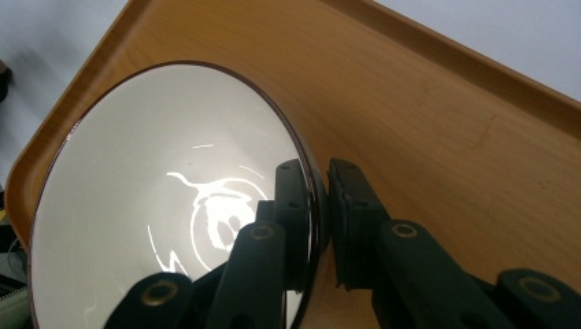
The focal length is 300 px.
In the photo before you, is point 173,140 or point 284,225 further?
point 173,140

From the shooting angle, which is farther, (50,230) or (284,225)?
(50,230)

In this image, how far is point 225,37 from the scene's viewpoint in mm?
203

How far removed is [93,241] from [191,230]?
0.043 metres

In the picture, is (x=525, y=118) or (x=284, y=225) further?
(x=525, y=118)

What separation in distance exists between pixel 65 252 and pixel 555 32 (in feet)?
0.792

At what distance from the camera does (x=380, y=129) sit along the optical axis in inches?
6.17

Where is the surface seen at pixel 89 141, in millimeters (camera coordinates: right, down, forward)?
(-71, -8, 104)

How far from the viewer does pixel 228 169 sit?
0.144 m

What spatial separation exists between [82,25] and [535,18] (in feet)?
1.079

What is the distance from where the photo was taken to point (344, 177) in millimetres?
89

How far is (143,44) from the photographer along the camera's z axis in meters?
0.228

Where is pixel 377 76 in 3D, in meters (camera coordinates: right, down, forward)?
(0.048, -0.048, 0.162)

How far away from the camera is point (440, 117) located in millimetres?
148

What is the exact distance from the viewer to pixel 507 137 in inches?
5.36

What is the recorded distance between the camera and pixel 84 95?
0.779 ft

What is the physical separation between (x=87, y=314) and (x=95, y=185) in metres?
0.052

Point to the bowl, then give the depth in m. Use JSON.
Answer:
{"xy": [156, 199], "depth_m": 0.144}
